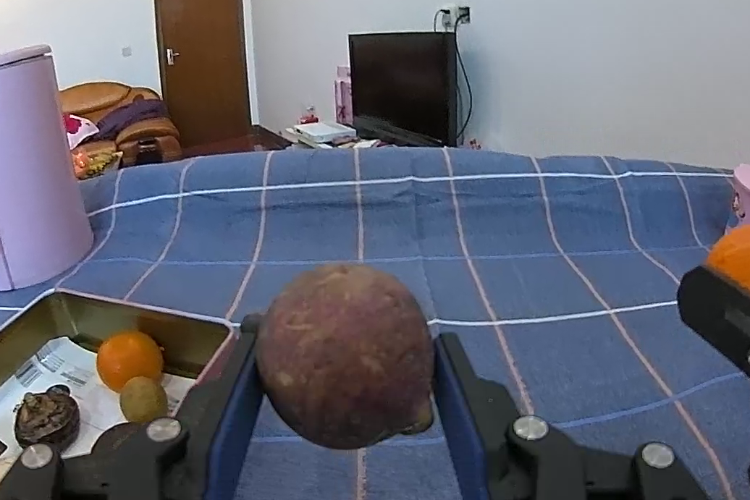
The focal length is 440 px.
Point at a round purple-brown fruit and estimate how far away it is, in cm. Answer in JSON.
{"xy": [345, 343], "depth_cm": 9.1}
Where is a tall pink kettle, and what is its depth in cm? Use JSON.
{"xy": [27, 229], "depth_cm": 32.6}
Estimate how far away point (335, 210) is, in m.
0.402
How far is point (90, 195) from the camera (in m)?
0.451
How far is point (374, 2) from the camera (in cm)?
206.8
